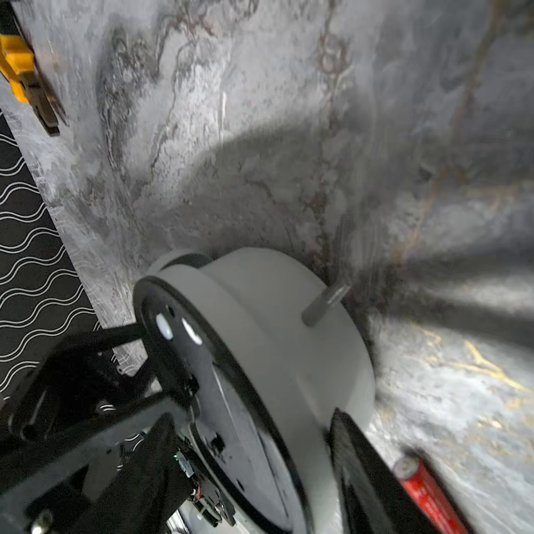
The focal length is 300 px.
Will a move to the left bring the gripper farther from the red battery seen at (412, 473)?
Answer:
Yes
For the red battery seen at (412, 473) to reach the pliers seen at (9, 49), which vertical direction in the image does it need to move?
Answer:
Up
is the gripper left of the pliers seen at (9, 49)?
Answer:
No
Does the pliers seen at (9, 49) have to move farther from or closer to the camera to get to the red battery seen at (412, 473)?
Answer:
Closer
